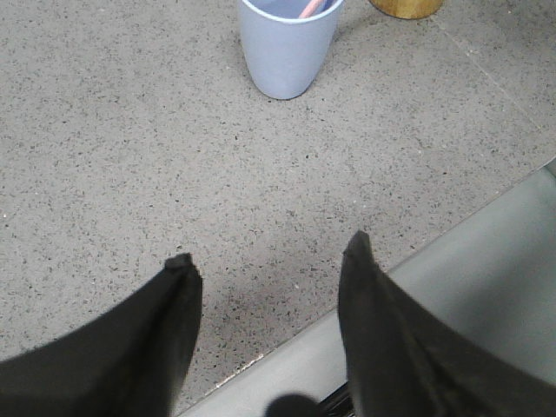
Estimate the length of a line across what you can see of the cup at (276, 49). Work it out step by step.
True span ≈ 6.5 cm
Edge pixels: (243, 49), (327, 49)
Span in the image = 327 - 243 = 84 px
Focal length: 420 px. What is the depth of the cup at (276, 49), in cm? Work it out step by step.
Depth = focal length * true span / span in the image = 420 * 6.5 / 84 = 32.5 cm
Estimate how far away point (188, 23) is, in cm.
40.8
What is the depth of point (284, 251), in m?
0.323
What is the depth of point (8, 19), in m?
0.398
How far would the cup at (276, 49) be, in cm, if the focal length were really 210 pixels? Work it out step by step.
Depth = focal length * true span / span in the image = 210 * 6.5 / 84 = 16.2 cm
